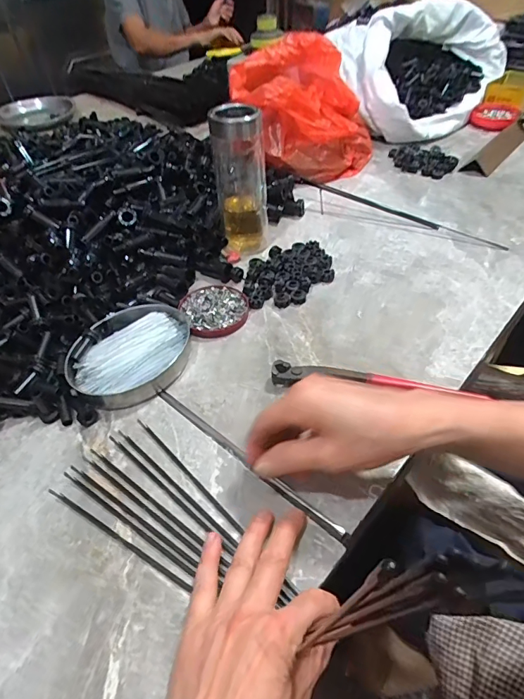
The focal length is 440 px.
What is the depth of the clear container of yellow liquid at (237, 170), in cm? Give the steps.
Endpoints: (231, 102), (250, 254)
True size ≈ 19.7 cm
Apparent size = √((250 - 231)² + (254 - 102)²) = 153 px
Distance = focal length · true size / apparent size = 440 · 19.7 / 153 = 56.7 cm
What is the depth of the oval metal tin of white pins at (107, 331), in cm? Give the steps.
Endpoints: (66, 355), (189, 355)
True size ≈ 13.2 cm
Apparent size = 189 - 66 = 123 px
Distance = focal length · true size / apparent size = 440 · 13.2 / 123 = 47.2 cm
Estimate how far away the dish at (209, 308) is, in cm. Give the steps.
Endpoints: (179, 309), (249, 309)
True size ≈ 8.3 cm
Apparent size = 249 - 179 = 70 px
Distance = focal length · true size / apparent size = 440 · 8.3 / 70 = 52.2 cm
